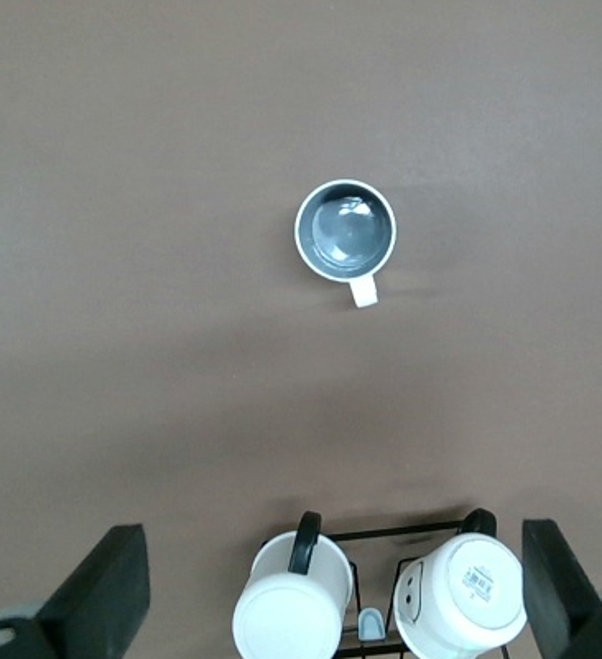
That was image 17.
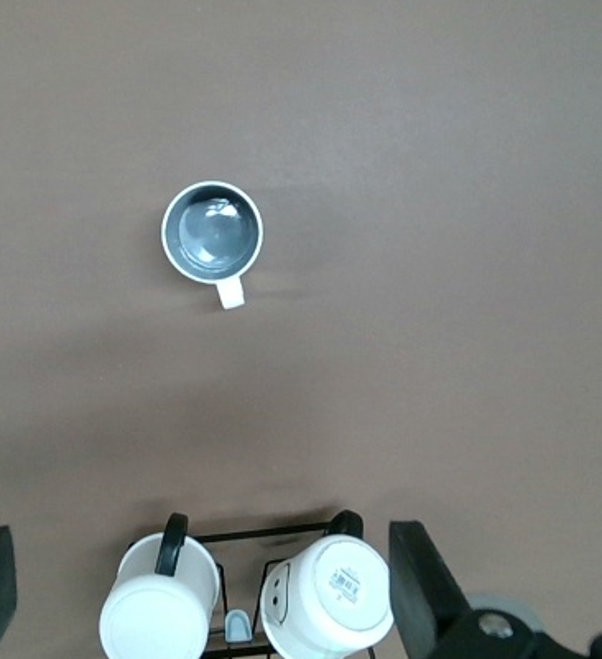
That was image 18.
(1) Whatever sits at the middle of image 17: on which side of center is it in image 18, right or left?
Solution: left
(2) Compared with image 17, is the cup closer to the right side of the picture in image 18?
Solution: no
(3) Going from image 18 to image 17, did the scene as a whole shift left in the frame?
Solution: no
